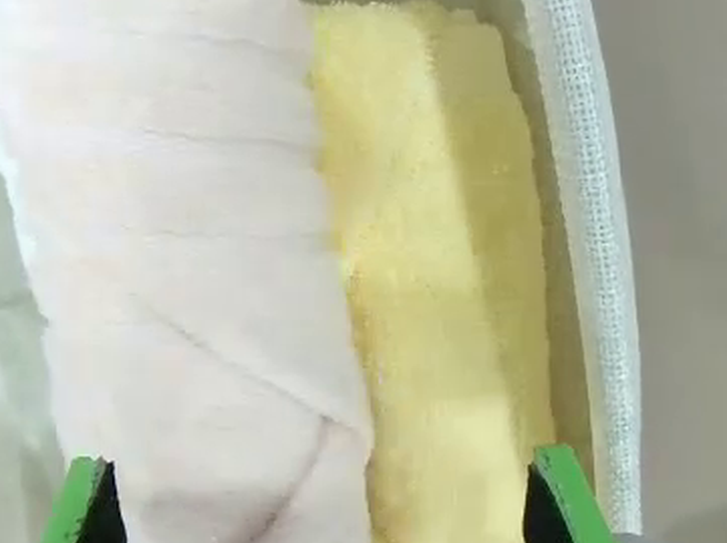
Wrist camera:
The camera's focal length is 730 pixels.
From the viewpoint of this photo, point <375, 169> is 7 inches away.
The distance separating point <707, 306> and the yellow towel at <446, 338> is roughly 4 inches.
Looking through the camera, the yellow towel at <446, 338> is about 7 inches away.
